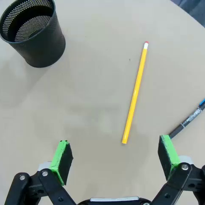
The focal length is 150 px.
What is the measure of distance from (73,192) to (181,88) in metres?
0.267

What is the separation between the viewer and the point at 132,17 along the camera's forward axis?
0.882ft

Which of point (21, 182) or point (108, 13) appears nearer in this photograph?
point (21, 182)

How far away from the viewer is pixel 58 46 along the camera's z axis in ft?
0.728

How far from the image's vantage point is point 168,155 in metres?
0.100

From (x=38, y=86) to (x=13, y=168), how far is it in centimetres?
14.9

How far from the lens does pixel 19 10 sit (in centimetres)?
17.2

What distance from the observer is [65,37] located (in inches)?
10.02

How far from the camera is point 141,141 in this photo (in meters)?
0.246

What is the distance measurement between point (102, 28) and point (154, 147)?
23.1 centimetres

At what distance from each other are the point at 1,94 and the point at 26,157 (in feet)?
0.387

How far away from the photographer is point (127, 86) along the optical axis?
25.4 centimetres

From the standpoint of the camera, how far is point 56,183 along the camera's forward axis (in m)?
0.081

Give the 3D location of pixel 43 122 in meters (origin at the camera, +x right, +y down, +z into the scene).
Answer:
(-0.096, 0.031, 0.237)

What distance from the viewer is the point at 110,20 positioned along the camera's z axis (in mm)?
264

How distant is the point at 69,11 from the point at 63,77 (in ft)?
0.447

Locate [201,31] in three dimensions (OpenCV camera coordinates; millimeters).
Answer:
(227, -167, 281)

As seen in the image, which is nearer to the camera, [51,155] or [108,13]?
[51,155]

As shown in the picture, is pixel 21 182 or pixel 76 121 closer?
pixel 21 182

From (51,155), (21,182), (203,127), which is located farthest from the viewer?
(203,127)

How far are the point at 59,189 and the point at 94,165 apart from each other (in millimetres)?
168

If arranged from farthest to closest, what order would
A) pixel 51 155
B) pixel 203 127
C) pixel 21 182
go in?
pixel 203 127 → pixel 51 155 → pixel 21 182

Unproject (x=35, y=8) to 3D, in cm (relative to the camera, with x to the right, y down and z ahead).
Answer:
(-10.2, -14.0, 18.7)
